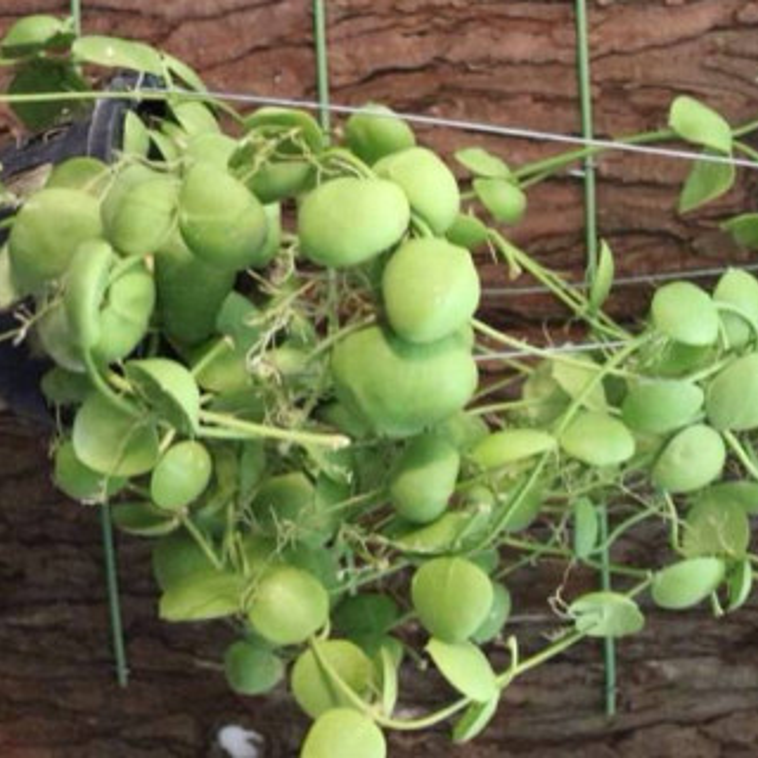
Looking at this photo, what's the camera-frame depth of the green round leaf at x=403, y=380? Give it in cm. 82.3
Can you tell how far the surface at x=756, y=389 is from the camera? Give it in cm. 90.7
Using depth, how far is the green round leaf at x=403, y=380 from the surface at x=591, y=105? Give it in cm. 33.8
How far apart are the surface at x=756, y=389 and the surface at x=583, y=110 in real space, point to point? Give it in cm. 25.4
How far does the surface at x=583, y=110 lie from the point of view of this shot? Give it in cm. 112.3
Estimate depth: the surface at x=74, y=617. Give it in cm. 118.1
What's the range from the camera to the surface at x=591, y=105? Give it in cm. 113.6
